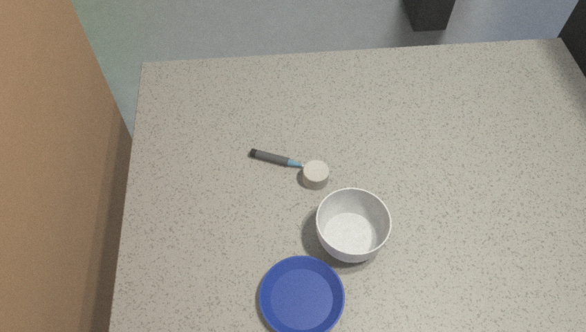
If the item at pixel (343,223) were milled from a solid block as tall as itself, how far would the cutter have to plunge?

6.1 centimeters.

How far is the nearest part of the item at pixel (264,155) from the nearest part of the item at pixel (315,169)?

0.4 centimeters.

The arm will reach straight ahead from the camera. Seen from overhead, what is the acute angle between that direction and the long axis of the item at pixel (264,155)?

73 deg.

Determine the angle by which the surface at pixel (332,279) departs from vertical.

50 deg.

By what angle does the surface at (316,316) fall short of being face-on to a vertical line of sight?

0 deg.

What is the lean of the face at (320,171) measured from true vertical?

90 deg.

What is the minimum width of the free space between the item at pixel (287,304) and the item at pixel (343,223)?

1.6 centimeters.

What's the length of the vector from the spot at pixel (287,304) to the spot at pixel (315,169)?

25.3 centimeters.

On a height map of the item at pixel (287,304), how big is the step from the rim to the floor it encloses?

1.3 centimeters.

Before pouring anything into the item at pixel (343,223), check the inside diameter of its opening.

12.2 centimeters.

